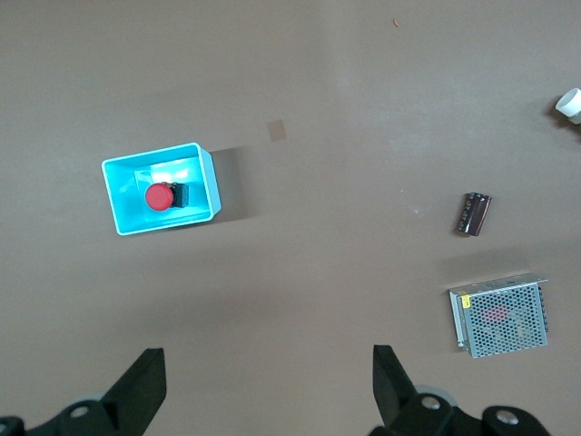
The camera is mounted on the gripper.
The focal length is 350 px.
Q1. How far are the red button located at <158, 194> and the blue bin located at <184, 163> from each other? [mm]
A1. It comes to 92 mm.

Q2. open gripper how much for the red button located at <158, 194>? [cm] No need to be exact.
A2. 4 cm or so.

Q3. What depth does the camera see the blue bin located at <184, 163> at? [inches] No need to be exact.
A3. About 22 in.

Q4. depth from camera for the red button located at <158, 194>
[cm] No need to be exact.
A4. Close to 48 cm.

